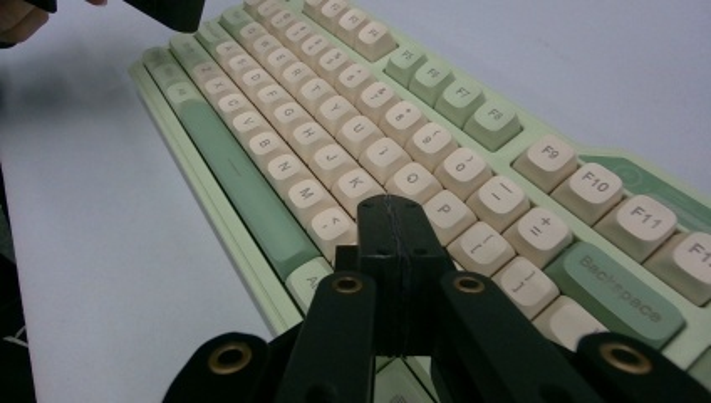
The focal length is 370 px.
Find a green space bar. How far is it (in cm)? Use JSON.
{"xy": [287, 247], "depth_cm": 14.1}
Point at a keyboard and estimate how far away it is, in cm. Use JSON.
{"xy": [317, 115], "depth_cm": 18.1}
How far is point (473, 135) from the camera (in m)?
0.159
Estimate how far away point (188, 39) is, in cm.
23.1
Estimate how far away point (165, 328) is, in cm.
15.7
